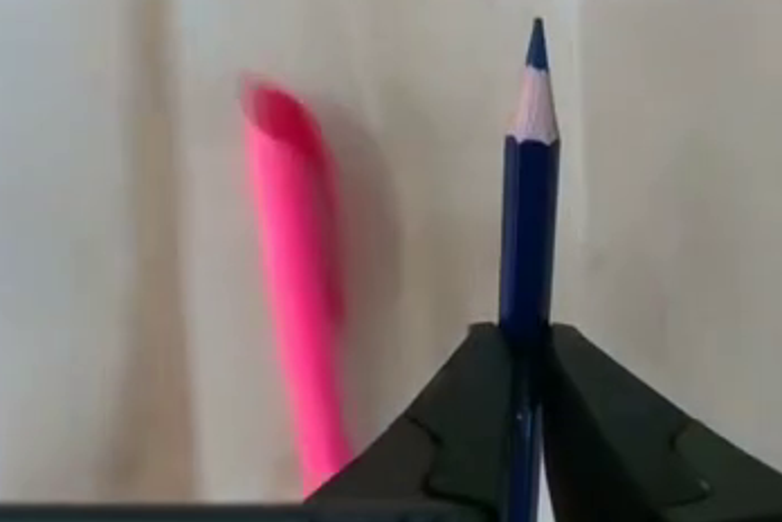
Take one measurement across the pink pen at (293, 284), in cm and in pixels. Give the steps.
Actual size: about 1.5 cm
Edge pixels: (269, 288), (338, 278)
Apparent size = sqrt((338 - 269)^2 + (288 - 278)^2) = 70 px
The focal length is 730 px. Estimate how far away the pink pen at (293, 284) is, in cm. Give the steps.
Distance = focal length * actual size / apparent size = 730 * 1.5 / 70 = 15.6 cm
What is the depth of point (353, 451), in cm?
16.0
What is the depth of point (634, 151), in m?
0.160
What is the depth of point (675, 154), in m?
0.160
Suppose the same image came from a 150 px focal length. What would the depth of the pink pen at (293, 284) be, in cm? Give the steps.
Distance = focal length * actual size / apparent size = 150 * 1.5 / 70 = 3.2 cm
